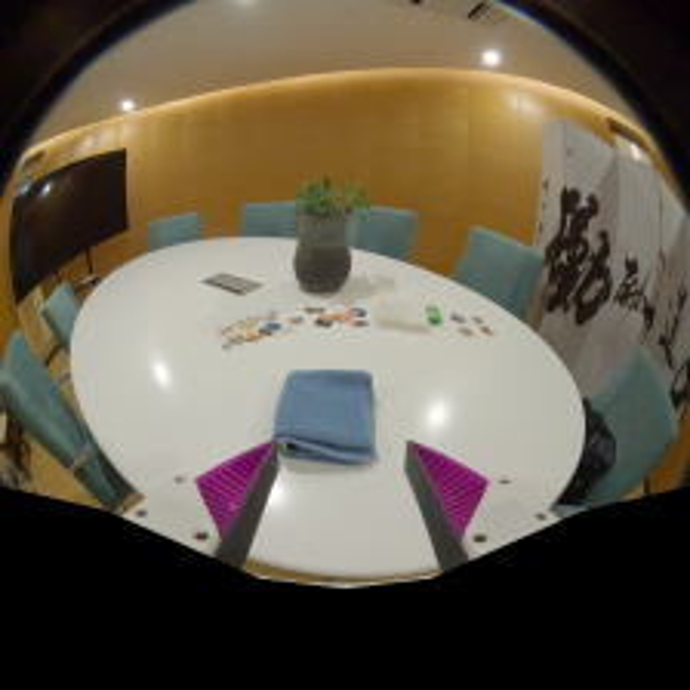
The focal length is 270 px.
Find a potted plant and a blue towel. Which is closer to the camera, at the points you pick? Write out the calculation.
Potted plant: pixel (321, 257), depth ≈ 83.7 cm
Blue towel: pixel (321, 414), depth ≈ 45.3 cm
Depths: 45.3 < 83.7
Answer: blue towel
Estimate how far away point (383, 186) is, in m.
2.555
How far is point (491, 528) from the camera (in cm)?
6.5
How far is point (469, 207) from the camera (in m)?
2.242
